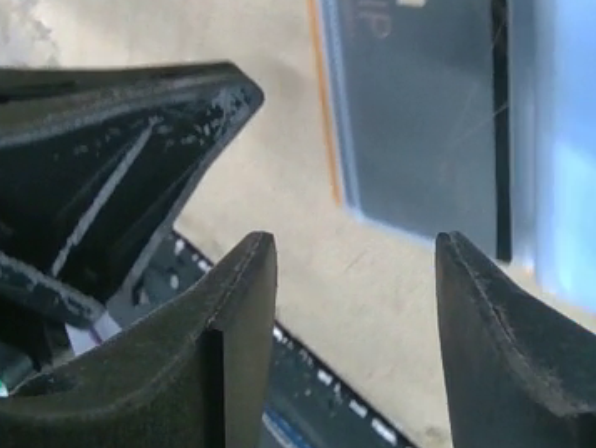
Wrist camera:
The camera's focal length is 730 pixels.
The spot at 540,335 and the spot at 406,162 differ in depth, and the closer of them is the spot at 540,335.
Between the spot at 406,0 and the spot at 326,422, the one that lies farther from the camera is the spot at 326,422.
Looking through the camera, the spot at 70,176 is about 203 mm away.
